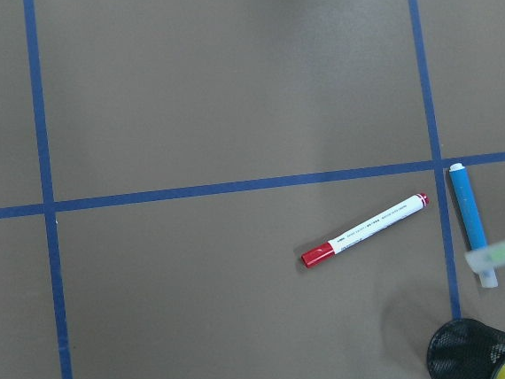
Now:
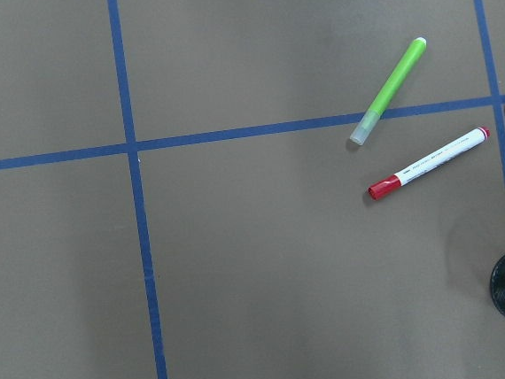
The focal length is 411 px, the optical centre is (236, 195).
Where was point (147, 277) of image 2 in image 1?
[62, 348]
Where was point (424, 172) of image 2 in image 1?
[359, 240]
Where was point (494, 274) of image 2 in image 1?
[431, 346]
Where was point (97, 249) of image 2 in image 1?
[8, 317]
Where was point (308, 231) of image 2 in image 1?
[238, 300]
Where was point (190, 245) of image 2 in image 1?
[110, 314]
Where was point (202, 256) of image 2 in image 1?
[122, 326]
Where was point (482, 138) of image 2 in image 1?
[420, 206]
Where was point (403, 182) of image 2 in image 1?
[337, 251]
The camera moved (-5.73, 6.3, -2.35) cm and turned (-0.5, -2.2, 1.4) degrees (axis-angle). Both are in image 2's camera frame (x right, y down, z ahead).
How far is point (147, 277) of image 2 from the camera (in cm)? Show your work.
Same point in image 1: (62, 348)
Lens distortion: small
Corrected for the turn = (62, 348) rotated by (0.5, 2.2, -1.4) degrees = (84, 346)
Disparity in y = 346 − 277 = 69 px
Pixels from centre = 346 − 195 = 151 px
Depth = (focal length × move down − pixels from centre × move ahead) / disparity = (411 × 6.3 − 151 × (-2.35)) / 69 = (2589.3 − (-354.85)) / 69 = 2944.15 / 69 = 42.7 cm
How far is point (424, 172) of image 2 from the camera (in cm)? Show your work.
Same point in image 1: (359, 240)
Lens distortion: small
Corrected for the turn = (359, 240) rotated by (0.5, 2.2, -1.4) degrees = (377, 234)
Disparity in y = 234 − 172 = 62 px
Pixels from centre = 234 − 195 = 39 px
Depth = (focal length × move down − pixels from centre × move ahead) / disparity = (411 × 6.3 − 39 × (-2.35)) / 62 = (2589.3 − (-91.65)) / 62 = 2680.95 / 62 = 43.2 cm
